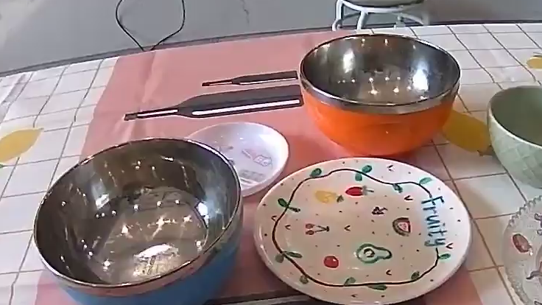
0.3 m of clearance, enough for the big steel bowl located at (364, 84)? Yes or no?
yes
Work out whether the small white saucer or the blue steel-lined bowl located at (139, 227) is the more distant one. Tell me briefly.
Probably the small white saucer.
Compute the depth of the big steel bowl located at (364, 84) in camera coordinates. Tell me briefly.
0.455 m from the camera.
